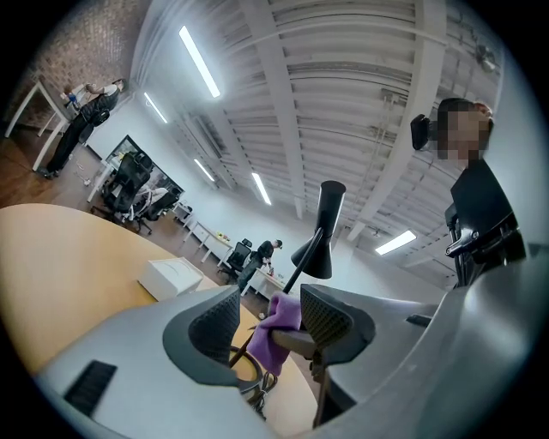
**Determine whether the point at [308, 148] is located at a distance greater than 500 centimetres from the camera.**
nope

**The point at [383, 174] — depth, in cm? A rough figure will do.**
149 centimetres

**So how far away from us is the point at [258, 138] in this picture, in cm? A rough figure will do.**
250 centimetres

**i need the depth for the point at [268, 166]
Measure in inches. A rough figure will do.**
125 inches

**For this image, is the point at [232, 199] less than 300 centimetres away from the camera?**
nope

